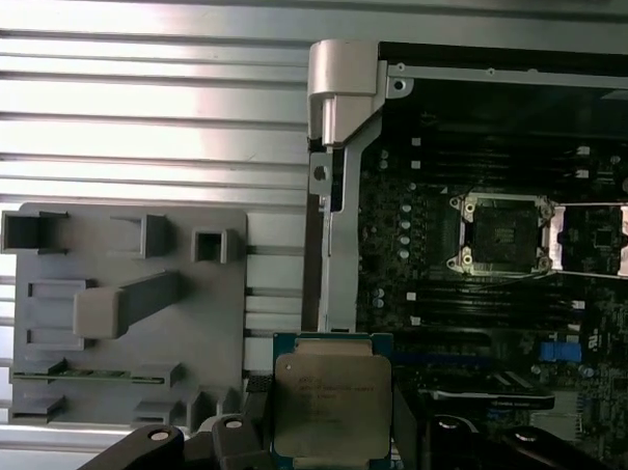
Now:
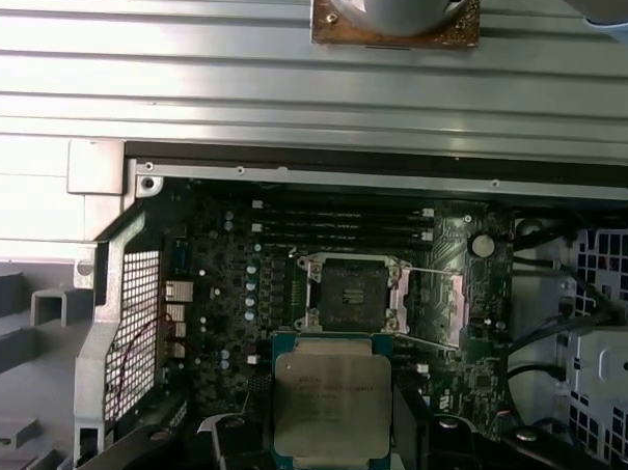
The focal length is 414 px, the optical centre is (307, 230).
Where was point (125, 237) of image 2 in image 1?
[361, 143]
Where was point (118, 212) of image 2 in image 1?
[369, 113]
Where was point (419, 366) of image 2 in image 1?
[576, 302]
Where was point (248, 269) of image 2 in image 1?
[403, 207]
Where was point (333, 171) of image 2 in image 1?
[582, 74]
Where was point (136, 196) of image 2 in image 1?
[386, 97]
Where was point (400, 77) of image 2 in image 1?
[539, 23]
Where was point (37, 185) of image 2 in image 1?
[179, 128]
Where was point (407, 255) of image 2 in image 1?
[556, 196]
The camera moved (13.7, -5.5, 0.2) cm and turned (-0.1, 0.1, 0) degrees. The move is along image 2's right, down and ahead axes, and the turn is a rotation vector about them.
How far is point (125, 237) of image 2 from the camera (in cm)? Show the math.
Same point in image 1: (361, 143)
Lens distortion: small
With the camera's turn undone = (361, 143) rotated by (0.1, -0.1, 0) degrees = (360, 142)
Disparity in x = 360 - 125 = 235 px
Pixels from centre = 360 - 307 = 53 px
Depth = (focal length * move right - pixels from centre * move ahead) / disparity = (414 * 13.7 - 53 * 0.2) / 235 = (5671.8 - 10.6) / 235 = 5661.2 / 235 = 24.1 cm
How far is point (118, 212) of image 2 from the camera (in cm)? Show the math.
Same point in image 1: (369, 113)
Lens distortion: small
With the camera's turn undone = (369, 113) rotated by (0.1, -0.1, 0) degrees = (368, 112)
Disparity in x = 368 - 118 = 250 px
Pixels from centre = 368 - 307 = 61 px
Depth = (focal length * move right - pixels from centre * move ahead) / disparity = (414 * 13.7 - 61 * 0.2) / 250 = (5671.8 - 12.2) / 250 = 5659.6 / 250 = 22.6 cm
